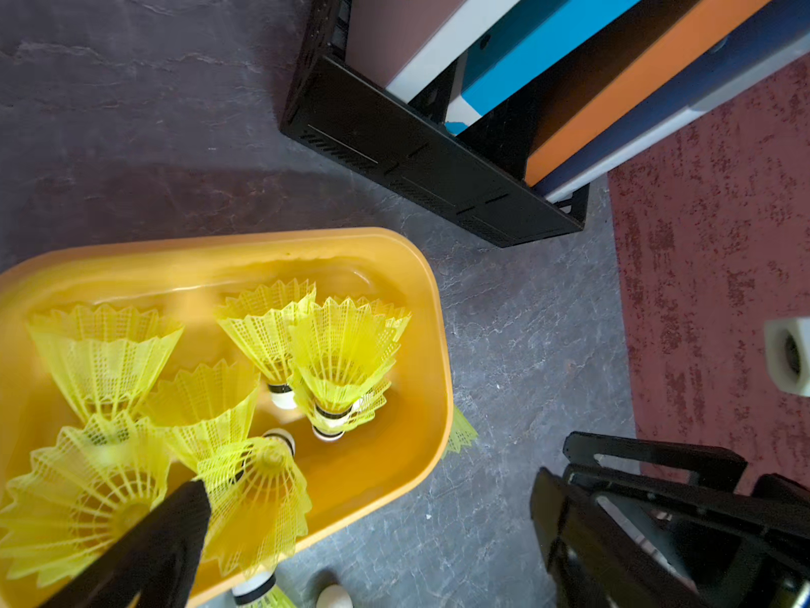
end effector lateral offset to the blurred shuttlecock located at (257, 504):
Left by 2.7 in.
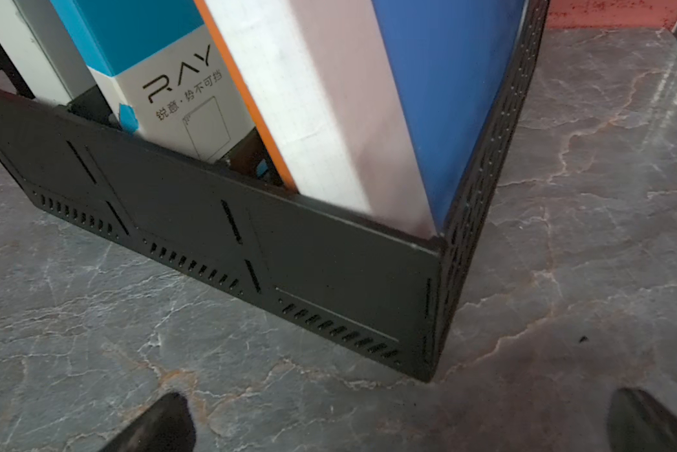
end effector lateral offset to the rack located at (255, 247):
Left by 2.3 in.
